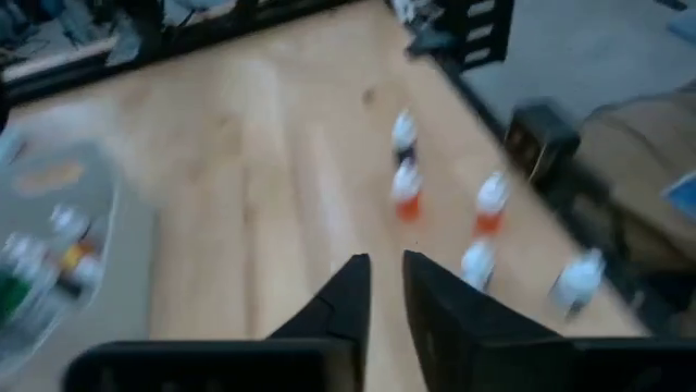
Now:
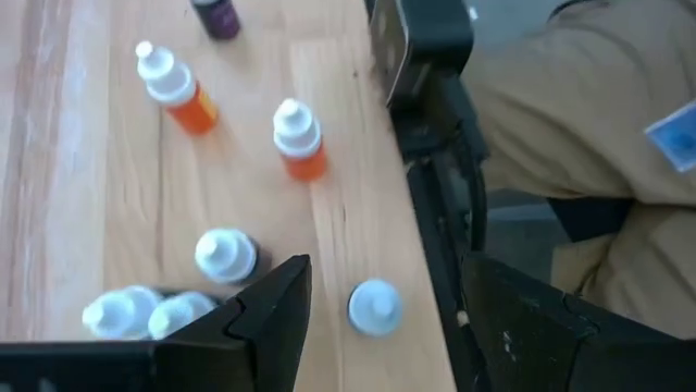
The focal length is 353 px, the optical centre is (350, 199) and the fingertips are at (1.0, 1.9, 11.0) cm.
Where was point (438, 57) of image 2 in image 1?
[561, 147]
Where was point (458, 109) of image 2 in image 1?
[580, 173]
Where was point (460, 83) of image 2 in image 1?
[575, 161]
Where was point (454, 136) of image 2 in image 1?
[583, 185]
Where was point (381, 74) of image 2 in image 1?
[520, 165]
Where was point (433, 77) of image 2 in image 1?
[559, 159]
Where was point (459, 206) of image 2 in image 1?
[599, 228]
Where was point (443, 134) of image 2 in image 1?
[575, 187]
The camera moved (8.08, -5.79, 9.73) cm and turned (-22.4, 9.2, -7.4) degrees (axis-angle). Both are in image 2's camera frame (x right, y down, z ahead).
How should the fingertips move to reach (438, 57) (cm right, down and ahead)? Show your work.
Same point in image 1: (561, 147)
Lens distortion: small
With the camera's turn undone = (561, 147) rotated by (22.4, -9.2, 7.4) degrees = (525, 28)
Shift in x = 525 - 438 = 87 px
Pixels from centre = 525 - 350 = 175 px
Depth = (focal length * move right - pixels from centre * move ahead) / shift = (353 * 8.08 - 175 * 9.73) / 87 = (2852.24 - 1702.75) / 87 = 1149.49 / 87 = 13.2 cm
Right of the camera = (x - centre x) * depth / focal length = (438 - 350) * 13.2 / 353 = 3.3 cm
Down from the camera = (y - centre y) * depth / focal length = (57 - 199) * 13.2 / 353 = -5.3 cm
From the fingertips = (right, down, depth) - fingertips = (3.3, -5.3, 13.2) - (1.0, 1.9, 11.0) = (2.3, -7.2, 2.2) cm
Would the fingertips close on that exact spot? no
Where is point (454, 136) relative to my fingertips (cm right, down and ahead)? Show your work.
Same point in image 1: (583, 185)
Lens distortion: small
With the camera's turn undone = (583, 185) rotated by (22.4, -9.2, 7.4) degrees = (531, 73)
Shift in x = 531 - 454 = 77 px
Pixels from centre = 531 - 350 = 181 px
Depth = (focal length * move right - pixels from centre * move ahead) / shift = (353 * 8.08 - 181 * 9.73) / 77 = (2852.24 - 1761.13) / 77 = 1091.11 / 77 = 14.2 cm
Right of the camera = (x - centre x) * depth / focal length = (454 - 350) * 14.2 / 353 = 4.2 cm
Down from the camera = (y - centre y) * depth / focal length = (136 - 199) * 14.2 / 353 = -2.5 cm
From the fingertips = (right, down, depth) - fingertips = (4.2, -2.5, 14.2) - (1.0, 1.9, 11.0) = (3.2, -4.4, 3.2) cm
Would the fingertips close on that exact spot? no
